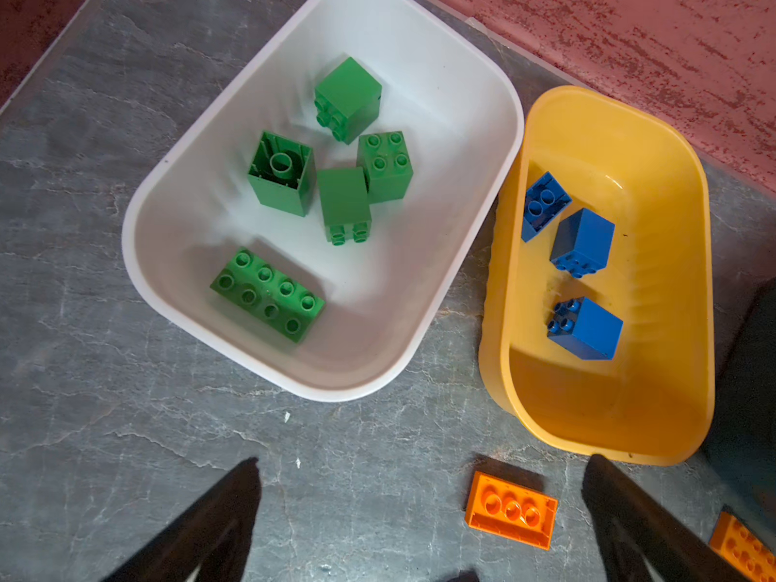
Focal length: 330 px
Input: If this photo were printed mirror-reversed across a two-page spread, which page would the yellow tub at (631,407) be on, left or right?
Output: Left.
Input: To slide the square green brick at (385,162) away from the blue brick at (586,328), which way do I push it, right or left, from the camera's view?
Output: Left.
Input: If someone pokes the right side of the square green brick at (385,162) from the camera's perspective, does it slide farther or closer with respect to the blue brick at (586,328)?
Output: Farther.
